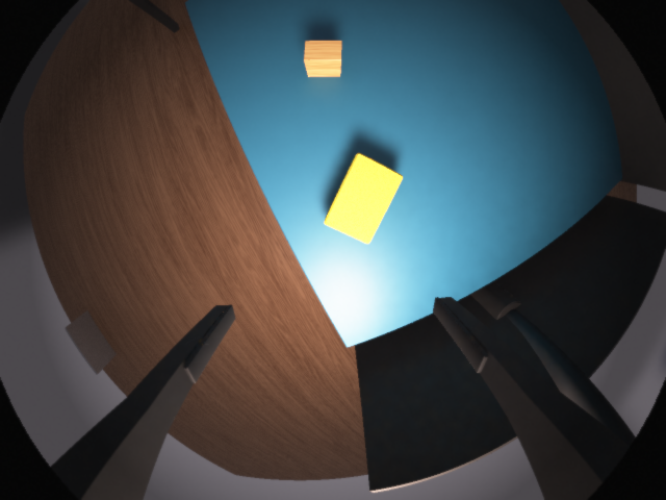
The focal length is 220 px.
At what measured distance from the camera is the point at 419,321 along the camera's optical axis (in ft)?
1.510

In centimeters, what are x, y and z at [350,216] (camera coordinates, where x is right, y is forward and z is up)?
(2.1, 27.1, 4.2)

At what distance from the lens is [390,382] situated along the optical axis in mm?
346

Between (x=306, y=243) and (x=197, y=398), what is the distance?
2.518m

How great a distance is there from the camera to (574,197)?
0.277 m

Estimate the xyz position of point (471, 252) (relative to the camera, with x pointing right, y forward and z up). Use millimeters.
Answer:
(231, 318, -4)

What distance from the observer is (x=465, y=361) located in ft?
0.999

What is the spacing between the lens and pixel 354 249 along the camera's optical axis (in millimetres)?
318

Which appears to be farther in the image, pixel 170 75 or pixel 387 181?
pixel 170 75

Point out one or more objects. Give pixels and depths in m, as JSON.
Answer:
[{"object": "block", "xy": [323, 58], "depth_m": 0.193}, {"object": "sponge", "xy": [362, 198], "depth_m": 0.264}]

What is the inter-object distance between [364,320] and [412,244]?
5.80 inches

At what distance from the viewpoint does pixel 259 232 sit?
1.134 metres

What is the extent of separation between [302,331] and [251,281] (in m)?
0.448

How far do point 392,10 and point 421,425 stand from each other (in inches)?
25.50

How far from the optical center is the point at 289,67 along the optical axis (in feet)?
0.771

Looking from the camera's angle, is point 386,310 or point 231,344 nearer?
point 386,310

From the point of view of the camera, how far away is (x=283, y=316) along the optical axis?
1292 millimetres
